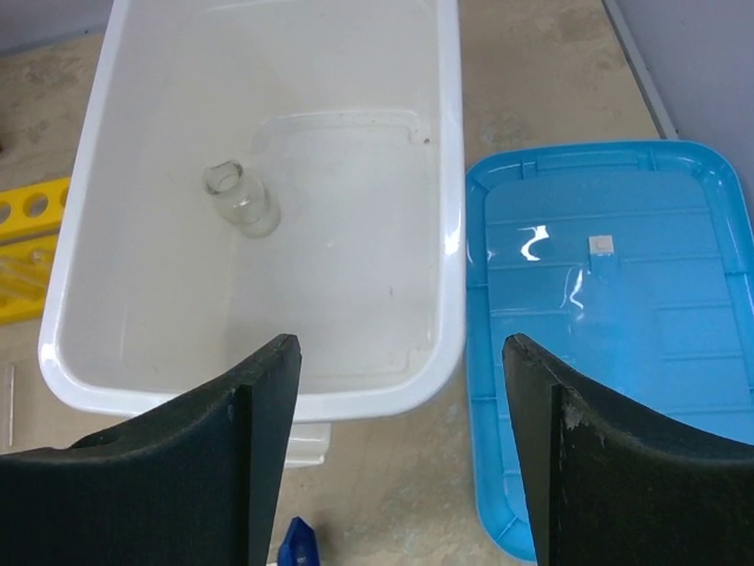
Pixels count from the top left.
How far is the bottle @ 245,205 beyond where the jaws currently end, along the gripper axis in meters? Return JSON.

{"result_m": 0.235}

If I wanted my jaws lined up with the bottle @ 245,205, how far would I slide sideways in meters? Return JSON. Positive means right.

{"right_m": -0.130}

